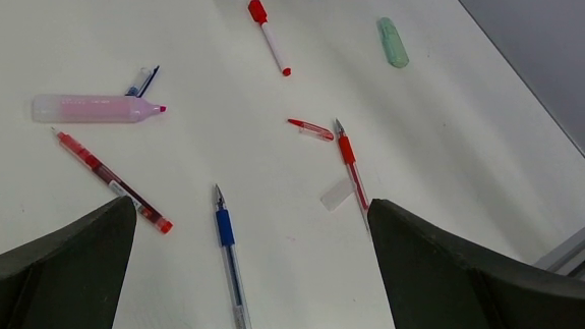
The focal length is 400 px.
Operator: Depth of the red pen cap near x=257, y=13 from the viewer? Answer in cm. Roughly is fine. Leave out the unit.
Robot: 46
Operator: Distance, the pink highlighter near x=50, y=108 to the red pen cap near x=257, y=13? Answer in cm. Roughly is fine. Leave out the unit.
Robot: 25
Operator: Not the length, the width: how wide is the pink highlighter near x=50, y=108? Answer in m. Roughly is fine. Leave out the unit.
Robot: 0.02
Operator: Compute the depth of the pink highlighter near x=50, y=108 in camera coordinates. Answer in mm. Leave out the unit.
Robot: 313
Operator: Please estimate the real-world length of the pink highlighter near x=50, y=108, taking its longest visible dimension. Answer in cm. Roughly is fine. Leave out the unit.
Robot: 10
